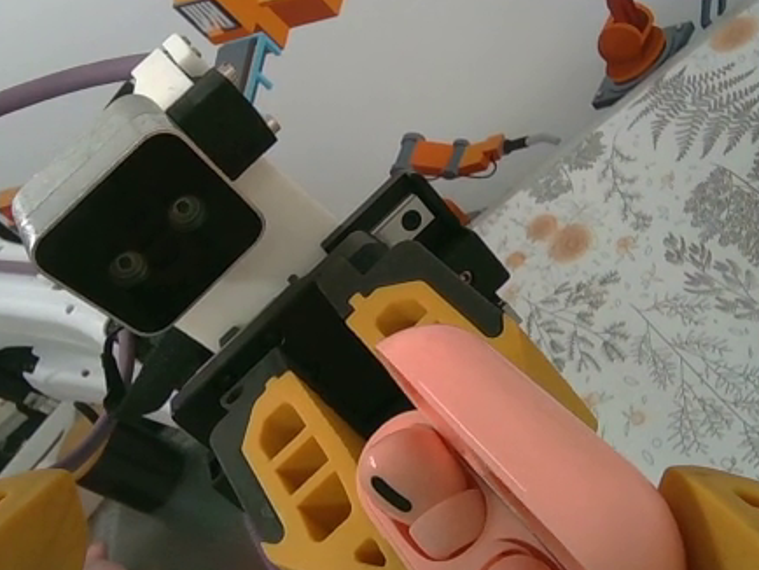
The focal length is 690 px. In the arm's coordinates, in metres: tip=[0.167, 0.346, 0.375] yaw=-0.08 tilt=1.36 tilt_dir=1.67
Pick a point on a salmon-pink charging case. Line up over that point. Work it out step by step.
Salmon-pink charging case: at (569, 502)
Going straight down, the gripper lands at: (460, 558)
Error right in the image ≈ 0.024 m
Error up in the image ≈ -0.005 m (measured parallel to the ground, though from here the point appears above the landing spot)
Image right, in the arm's axes = (cos(yaw), sin(yaw)) = (cos(-0.08), sin(-0.08)) = (0.997, -0.080)
Image up, in the arm's axes = (-sin(yaw), cos(yaw)) = (0.080, 0.997)
Move = error right × image right + error up × image up = 0.024 × (0.997, -0.080) + (-0.005) × (0.080, 0.997) = (0.024, -0.007) m
Target = tip + move = (0.167, 0.346) + (0.024, -0.007) = (0.191, 0.339) m
Length of the move = √(0.024² + (-0.007)²) = 0.025 m
Lined up before moving (within 0.02 m)? 0.025 ≥ 0.02, so no
